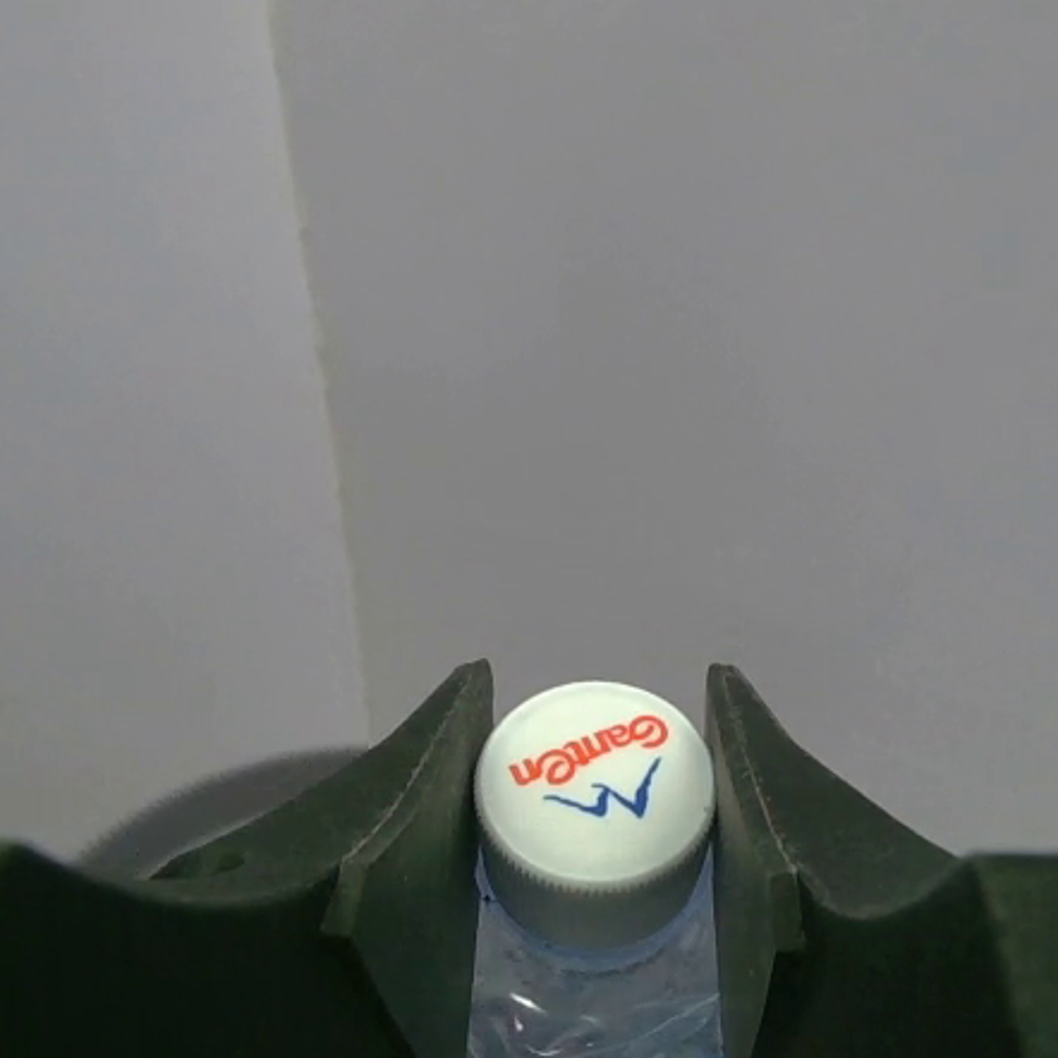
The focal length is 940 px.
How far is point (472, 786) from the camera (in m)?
0.117
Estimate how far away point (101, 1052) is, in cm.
4.5
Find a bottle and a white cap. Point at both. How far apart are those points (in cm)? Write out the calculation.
Bottle: at (597, 1006), depth ≈ 14.4 cm
White cap: at (597, 786), depth ≈ 11.4 cm
Offset across the image ≈ 4.1 cm
Depth offset = 14.4 - 11.4 = 3.0 cm
Distance = √(offset across the image² + depth offset²) = √(4.1² + 3.0²) = 5.1 cm
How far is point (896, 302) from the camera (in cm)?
31.4
